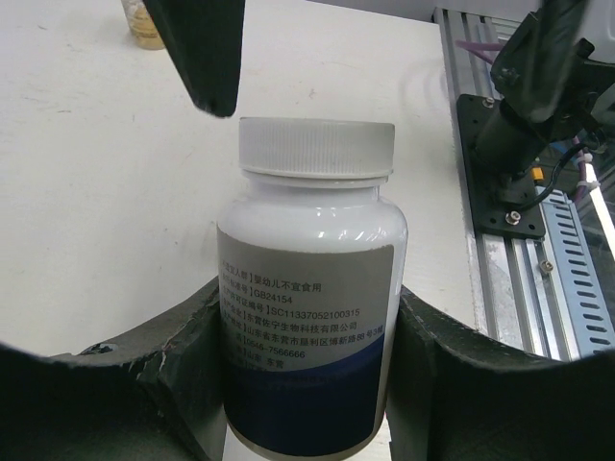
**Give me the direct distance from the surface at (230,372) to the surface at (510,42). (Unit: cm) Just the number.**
34.3

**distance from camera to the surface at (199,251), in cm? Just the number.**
31.9

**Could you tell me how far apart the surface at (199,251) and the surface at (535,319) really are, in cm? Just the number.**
29.7

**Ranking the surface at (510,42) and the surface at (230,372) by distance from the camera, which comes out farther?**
surface at (510,42)

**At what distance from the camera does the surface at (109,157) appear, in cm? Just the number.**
35.8

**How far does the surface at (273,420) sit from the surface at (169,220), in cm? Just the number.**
26.9

